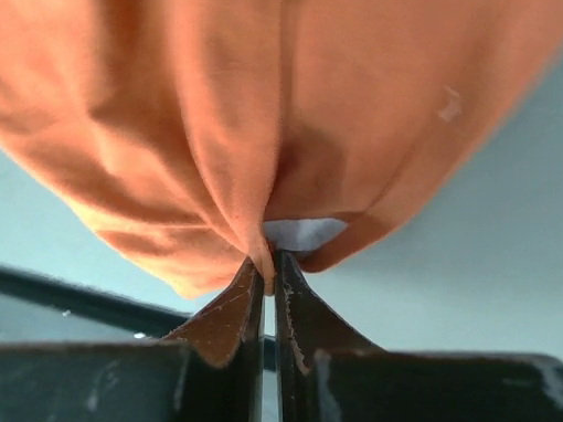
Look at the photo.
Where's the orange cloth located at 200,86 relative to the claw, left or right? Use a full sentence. In the photo, the orange cloth located at 200,86 is found to the left of the gripper.
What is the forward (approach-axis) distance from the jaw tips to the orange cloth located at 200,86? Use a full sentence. The remaining forward travel before the fingers are even with the orange cloth located at 200,86 is 1.4 cm.
